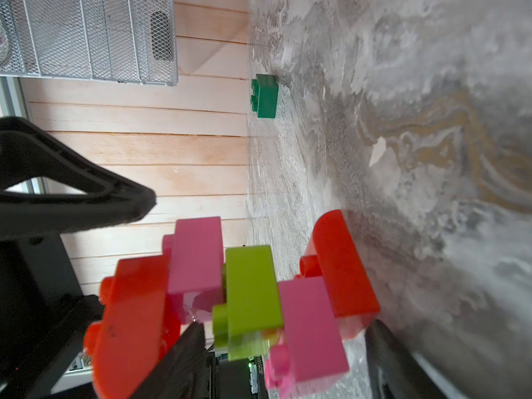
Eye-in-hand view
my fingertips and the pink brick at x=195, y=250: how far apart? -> Around 4.9 cm to the pink brick at x=195, y=250.
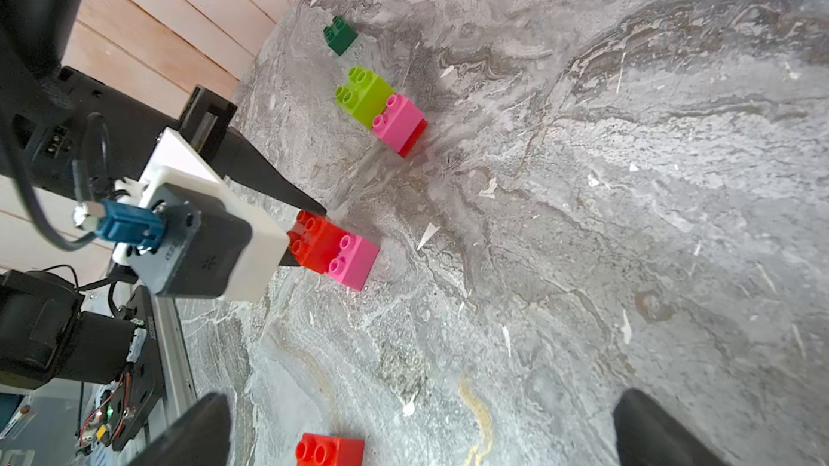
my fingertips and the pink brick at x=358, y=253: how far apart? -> Around 18.7 cm to the pink brick at x=358, y=253.
